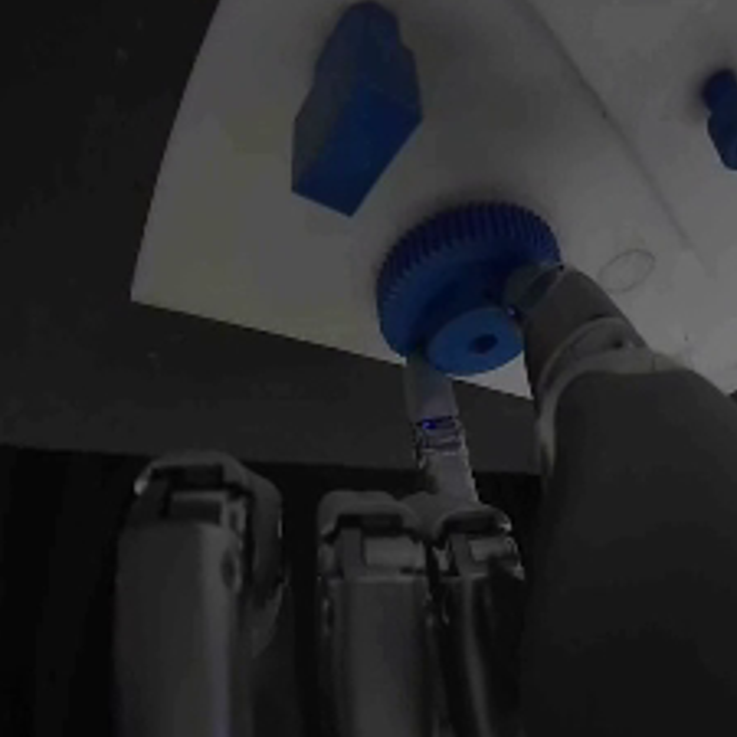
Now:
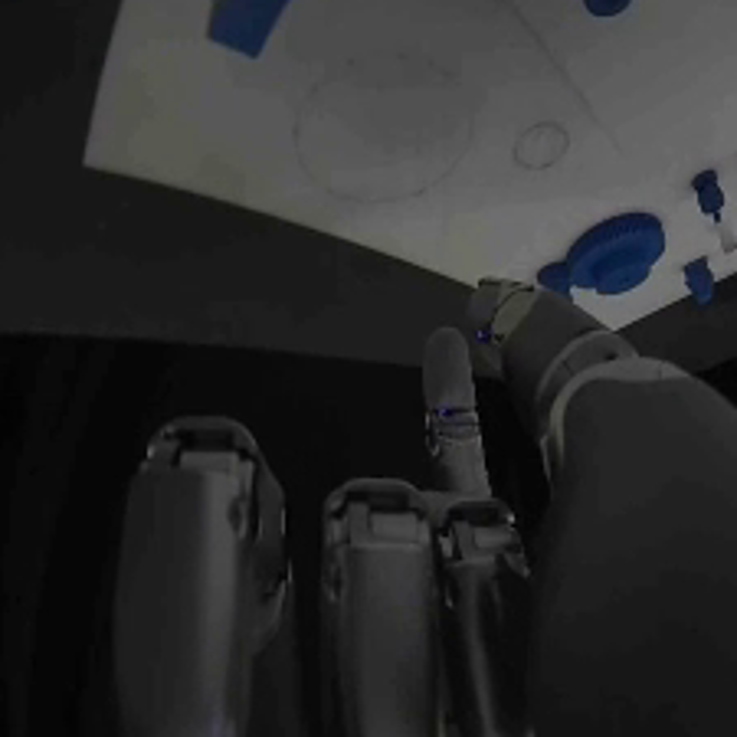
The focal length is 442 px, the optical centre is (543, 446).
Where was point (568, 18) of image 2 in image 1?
[683, 156]
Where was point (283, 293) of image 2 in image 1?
[343, 415]
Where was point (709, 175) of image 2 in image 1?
out of view
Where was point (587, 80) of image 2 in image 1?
[691, 215]
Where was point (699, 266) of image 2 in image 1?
out of view
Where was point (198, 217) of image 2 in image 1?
[256, 349]
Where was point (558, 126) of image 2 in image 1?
[646, 252]
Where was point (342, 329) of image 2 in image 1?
[401, 444]
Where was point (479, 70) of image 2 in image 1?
[574, 202]
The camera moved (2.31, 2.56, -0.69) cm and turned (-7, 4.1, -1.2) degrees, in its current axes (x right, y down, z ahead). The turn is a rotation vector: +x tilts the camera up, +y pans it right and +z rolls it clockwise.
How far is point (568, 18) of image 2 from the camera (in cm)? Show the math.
Match in image 1: (683, 156)
Lens distortion: too large to triangulate
Depth: about 10.1 cm
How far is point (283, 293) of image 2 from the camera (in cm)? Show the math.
Match in image 1: (343, 415)
Lens distortion: too large to triangulate
Depth: about 20.8 cm
